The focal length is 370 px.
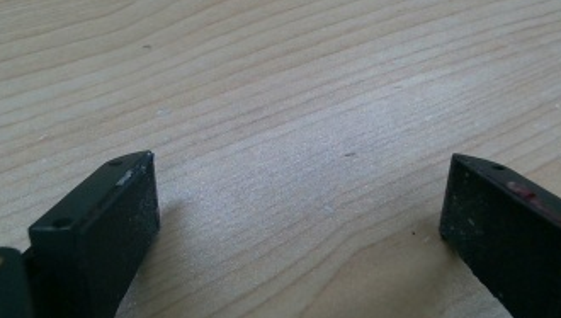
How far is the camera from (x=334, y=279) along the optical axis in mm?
102

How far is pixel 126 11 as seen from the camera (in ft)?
0.464

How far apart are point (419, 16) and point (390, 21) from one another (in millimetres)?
12

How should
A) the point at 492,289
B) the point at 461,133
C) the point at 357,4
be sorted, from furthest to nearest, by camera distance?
the point at 357,4, the point at 461,133, the point at 492,289

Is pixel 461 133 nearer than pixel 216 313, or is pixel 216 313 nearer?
pixel 216 313

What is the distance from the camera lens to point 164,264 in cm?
10.1

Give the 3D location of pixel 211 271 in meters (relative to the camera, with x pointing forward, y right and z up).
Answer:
(0.101, -0.019, -0.031)

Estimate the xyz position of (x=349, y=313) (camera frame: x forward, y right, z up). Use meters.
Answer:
(0.099, 0.018, -0.041)

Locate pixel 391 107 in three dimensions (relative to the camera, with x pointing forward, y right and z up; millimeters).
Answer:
(128, 38, 17)

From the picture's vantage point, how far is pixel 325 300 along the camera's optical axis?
10.0 centimetres

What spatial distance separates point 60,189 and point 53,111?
1.16 inches

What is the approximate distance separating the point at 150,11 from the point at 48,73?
4.5cm

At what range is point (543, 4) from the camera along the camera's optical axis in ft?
0.502

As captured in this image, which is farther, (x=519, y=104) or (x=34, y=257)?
(x=519, y=104)

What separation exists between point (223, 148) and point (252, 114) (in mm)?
16

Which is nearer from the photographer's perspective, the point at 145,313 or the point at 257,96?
the point at 145,313

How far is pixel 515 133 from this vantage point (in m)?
0.126

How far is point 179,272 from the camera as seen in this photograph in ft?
0.330

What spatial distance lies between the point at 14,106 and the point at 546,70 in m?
0.189

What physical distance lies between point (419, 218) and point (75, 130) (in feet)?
0.367

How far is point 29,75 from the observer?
0.414 ft

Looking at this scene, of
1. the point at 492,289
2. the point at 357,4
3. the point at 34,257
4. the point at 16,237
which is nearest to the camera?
the point at 34,257

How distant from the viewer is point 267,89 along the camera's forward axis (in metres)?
0.129
